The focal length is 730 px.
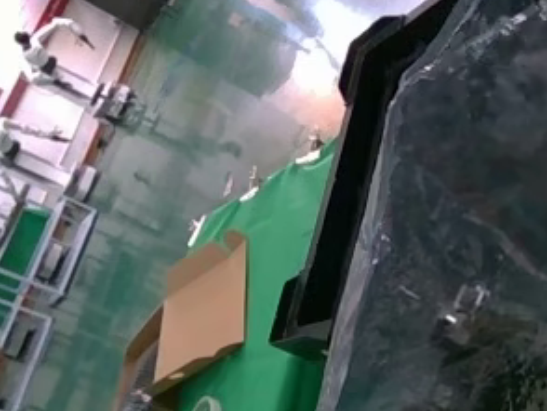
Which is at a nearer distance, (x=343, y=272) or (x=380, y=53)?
(x=343, y=272)

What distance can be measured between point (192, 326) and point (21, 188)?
250.91 inches

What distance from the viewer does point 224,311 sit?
1188 millimetres

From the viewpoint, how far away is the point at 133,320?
459.0 cm

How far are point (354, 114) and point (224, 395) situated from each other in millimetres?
563

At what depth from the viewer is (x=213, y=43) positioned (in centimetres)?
576.5

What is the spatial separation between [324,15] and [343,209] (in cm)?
334.1

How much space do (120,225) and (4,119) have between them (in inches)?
85.03

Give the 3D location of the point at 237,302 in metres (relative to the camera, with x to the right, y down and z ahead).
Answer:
(-0.058, 0.156, 1.181)

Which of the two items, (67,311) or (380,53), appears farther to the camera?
(67,311)

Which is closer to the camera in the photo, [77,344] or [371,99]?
[371,99]

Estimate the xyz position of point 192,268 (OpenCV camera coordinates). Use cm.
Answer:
(-14.7, 11.5, 133.7)

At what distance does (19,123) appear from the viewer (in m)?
7.792

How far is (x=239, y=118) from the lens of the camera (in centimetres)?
439.9

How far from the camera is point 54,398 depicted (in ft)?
17.722

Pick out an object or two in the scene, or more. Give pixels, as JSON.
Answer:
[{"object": "graphics card", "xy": [510, 307]}]

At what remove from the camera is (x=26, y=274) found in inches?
253.29

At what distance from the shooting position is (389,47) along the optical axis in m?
0.700
